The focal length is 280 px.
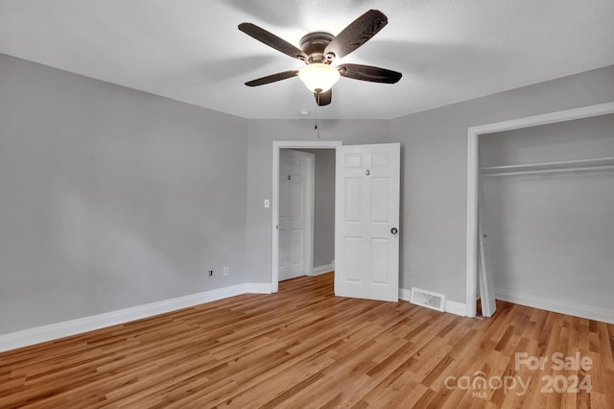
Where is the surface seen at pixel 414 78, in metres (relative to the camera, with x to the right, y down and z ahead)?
(1.04, -1.21, 2.64)

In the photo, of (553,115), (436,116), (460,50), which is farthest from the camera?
(436,116)

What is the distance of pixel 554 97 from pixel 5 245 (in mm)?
5121

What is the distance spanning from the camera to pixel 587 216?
10.5 feet

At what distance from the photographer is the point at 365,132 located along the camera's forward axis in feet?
12.9

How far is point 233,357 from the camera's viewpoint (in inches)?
90.4

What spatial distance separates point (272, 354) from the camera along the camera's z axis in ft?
7.68

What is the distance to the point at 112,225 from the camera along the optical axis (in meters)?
2.86

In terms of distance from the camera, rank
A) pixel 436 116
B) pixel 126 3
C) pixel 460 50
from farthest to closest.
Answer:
pixel 436 116
pixel 460 50
pixel 126 3

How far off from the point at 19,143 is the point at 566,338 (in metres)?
5.35

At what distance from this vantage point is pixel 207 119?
360 cm

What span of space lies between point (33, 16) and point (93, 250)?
1.95 meters

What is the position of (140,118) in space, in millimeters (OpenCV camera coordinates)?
(-1842, -950, 3047)

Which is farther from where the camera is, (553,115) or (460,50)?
(553,115)

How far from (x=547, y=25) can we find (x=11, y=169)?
4.26m

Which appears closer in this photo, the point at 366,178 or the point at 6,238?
the point at 6,238

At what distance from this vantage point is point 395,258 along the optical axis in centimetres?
361

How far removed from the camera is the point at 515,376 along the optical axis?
6.79ft

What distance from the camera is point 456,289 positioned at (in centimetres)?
329

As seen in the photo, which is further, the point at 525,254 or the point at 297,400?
the point at 525,254

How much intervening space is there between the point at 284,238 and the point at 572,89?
3965 mm

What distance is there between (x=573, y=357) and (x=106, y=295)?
14.2 feet

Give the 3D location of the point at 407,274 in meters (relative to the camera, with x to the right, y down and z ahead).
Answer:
(1.35, 0.94, 3.72)
